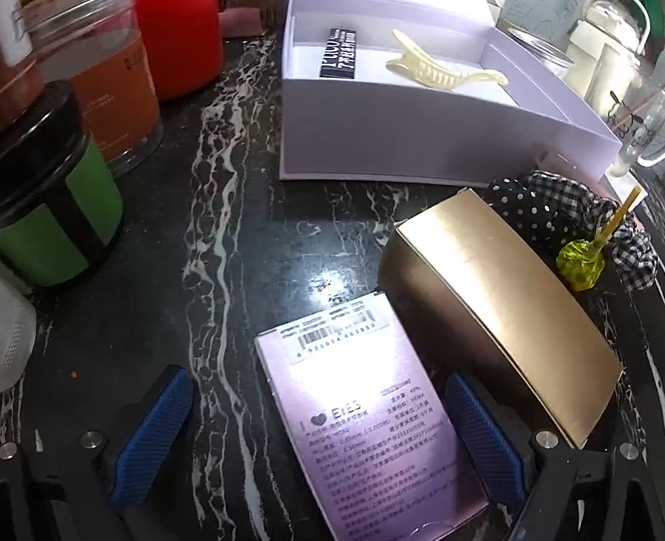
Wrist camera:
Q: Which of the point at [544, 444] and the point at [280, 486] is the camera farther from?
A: point at [280, 486]
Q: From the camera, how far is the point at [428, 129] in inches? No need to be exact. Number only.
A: 6
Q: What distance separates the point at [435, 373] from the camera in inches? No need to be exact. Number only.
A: 5
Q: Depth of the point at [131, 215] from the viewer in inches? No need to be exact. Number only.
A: 6
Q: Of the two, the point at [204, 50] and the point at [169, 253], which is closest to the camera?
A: point at [169, 253]
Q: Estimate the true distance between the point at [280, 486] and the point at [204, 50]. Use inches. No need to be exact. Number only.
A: 11
